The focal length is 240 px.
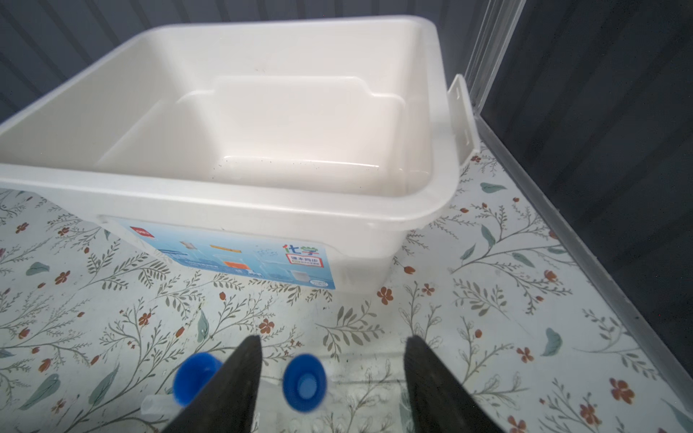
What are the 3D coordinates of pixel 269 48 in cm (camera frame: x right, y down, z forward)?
(-7.3, -17.4, 27.8)

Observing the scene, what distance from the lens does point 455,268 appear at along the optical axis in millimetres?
269

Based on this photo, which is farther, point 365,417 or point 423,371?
point 365,417

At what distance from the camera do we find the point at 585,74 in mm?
292

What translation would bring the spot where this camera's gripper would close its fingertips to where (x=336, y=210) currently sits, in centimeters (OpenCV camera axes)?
(0.3, -5.1, 1.7)

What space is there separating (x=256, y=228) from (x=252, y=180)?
0.739 feet

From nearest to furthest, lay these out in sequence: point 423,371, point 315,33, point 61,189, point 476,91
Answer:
point 423,371
point 61,189
point 315,33
point 476,91

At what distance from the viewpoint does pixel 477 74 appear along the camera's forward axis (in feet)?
1.487

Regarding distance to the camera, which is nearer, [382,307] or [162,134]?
[382,307]

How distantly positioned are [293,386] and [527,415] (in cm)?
22.6

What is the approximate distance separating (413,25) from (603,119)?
25.0cm

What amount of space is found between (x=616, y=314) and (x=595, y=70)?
25.2 centimetres

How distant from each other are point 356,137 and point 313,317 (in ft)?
0.726

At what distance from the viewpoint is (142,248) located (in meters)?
0.254

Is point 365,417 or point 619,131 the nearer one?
point 365,417

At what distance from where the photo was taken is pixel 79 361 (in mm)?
247

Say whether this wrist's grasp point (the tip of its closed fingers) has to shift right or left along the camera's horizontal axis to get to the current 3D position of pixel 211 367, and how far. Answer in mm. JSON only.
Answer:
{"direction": "left", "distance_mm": 44}

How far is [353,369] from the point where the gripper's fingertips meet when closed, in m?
0.156

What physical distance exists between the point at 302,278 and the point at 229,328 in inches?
3.87

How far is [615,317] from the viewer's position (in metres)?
0.228

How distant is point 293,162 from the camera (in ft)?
1.262

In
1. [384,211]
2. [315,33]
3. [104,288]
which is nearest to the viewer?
[384,211]

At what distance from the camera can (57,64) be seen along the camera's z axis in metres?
0.377

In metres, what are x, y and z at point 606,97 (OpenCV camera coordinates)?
(0.309, -0.120, 0.274)

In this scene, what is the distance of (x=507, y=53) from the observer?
0.405m

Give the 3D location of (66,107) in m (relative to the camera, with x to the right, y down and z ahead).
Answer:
(-0.235, -0.085, 0.213)

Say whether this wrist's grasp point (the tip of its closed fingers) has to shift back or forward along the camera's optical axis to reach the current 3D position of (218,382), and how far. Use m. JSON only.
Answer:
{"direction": "back", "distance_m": 0.025}
